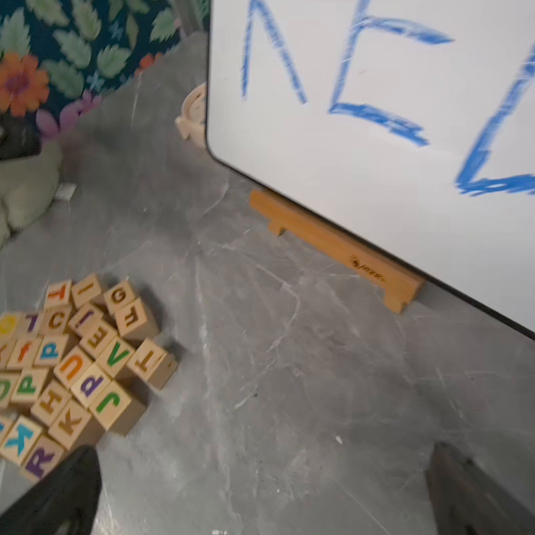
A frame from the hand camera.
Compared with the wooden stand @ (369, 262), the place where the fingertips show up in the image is lower.
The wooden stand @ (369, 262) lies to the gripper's right.
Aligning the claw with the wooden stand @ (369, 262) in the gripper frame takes 10.1 centimetres to the right and 4.3 centimetres down.
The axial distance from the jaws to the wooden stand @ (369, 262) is 21.4 centimetres.
